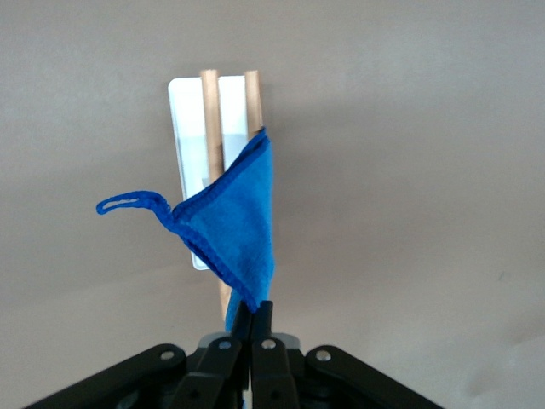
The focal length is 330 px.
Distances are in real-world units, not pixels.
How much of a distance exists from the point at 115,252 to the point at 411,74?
45.4 centimetres

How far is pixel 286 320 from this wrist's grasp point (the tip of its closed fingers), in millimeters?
357

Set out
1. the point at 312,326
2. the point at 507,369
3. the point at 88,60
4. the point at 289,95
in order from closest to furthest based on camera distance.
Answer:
the point at 88,60
the point at 289,95
the point at 312,326
the point at 507,369

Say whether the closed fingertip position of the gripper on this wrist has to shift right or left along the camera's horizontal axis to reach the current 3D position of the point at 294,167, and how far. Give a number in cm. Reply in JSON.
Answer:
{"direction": "right", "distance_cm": 3.6}

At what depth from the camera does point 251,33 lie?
1.248 ft

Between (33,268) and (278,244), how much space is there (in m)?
0.301

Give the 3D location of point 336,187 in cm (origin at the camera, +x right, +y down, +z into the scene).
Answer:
(8.7, -2.9, 46.5)

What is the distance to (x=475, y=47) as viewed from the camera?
464 mm

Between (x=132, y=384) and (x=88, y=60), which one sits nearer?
(x=132, y=384)

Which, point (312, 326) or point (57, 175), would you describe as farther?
point (312, 326)

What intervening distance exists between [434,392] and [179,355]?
71.5cm

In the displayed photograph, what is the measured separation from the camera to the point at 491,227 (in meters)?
0.568

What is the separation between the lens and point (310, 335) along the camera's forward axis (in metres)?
0.524

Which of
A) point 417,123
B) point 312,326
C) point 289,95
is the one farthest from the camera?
point 312,326

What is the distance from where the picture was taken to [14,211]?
36.4 cm

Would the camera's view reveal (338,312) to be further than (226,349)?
Yes

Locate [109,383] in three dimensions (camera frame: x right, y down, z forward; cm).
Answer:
(-4.9, 5.2, 9.7)

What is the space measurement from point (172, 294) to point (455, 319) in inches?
19.97

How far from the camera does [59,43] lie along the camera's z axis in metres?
0.333

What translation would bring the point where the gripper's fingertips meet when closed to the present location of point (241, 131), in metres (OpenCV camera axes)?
(-0.031, -0.155, 0.235)

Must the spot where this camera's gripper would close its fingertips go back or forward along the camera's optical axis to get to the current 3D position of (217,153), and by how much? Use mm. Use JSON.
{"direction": "forward", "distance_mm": 125}

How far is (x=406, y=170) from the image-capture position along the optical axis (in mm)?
489

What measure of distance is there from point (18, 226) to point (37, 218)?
2.2 centimetres

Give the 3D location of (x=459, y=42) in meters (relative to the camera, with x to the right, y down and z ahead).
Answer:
(0.256, -0.231, 0.455)

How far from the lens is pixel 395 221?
50.8 cm

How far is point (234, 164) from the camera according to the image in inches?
7.63

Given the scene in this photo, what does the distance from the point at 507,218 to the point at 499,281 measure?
126 mm
